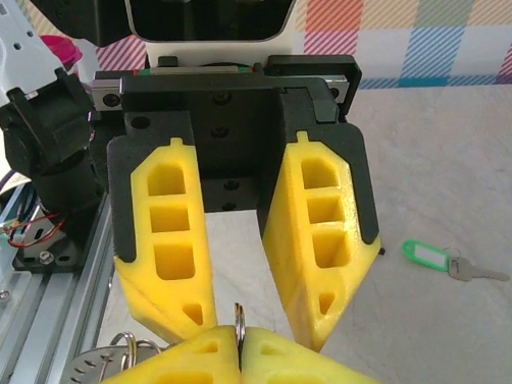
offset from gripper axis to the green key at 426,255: Right: 18.3 cm / down: 14.4 cm
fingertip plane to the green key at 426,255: 25.3 cm
